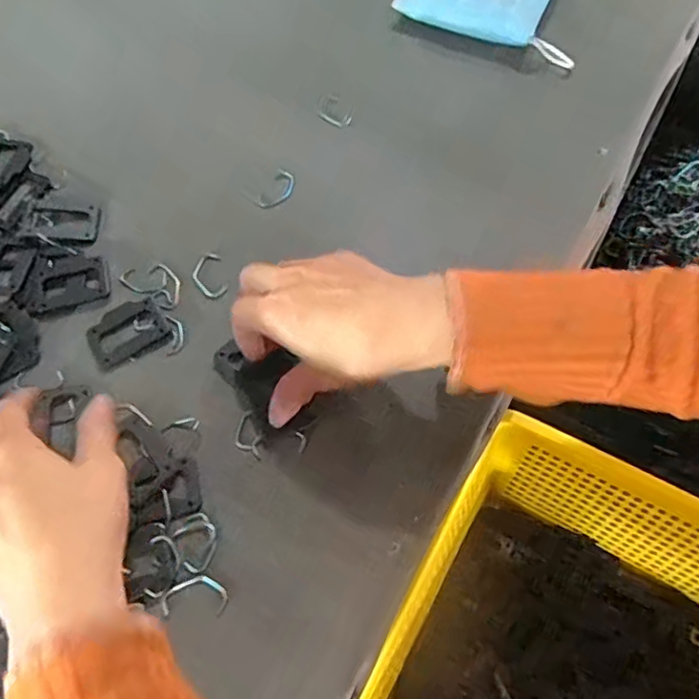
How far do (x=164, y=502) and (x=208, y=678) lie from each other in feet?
0.315

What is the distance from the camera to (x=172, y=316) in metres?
0.407

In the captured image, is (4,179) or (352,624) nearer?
(352,624)

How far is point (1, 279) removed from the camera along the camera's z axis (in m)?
0.418

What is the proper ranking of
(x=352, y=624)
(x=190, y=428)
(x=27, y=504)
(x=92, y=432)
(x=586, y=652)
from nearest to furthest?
(x=27, y=504)
(x=92, y=432)
(x=352, y=624)
(x=190, y=428)
(x=586, y=652)

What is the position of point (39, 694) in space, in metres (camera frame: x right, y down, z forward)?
(-0.109, 0.121, 0.213)

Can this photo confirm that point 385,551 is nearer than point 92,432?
No

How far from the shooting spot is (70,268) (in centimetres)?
42.4

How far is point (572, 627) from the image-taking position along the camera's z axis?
42.7cm

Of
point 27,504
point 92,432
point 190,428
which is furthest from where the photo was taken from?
point 190,428

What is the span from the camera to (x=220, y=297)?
1.359 ft

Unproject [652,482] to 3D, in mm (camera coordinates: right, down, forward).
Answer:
(190, 83, 391)

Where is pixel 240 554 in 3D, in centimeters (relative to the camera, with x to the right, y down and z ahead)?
(-6.2, 11.6, 34.5)

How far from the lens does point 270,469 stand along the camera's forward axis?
1.196 ft

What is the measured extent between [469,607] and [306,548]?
0.156m

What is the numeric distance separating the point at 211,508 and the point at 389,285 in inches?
6.53

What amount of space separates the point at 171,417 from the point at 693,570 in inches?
14.30

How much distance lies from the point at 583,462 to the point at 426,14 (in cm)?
38.4

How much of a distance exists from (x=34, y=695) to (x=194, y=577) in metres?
0.126

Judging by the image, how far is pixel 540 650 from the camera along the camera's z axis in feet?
1.378

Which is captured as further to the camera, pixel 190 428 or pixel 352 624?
pixel 190 428

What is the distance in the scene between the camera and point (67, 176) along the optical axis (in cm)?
46.2

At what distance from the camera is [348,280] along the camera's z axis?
318 millimetres
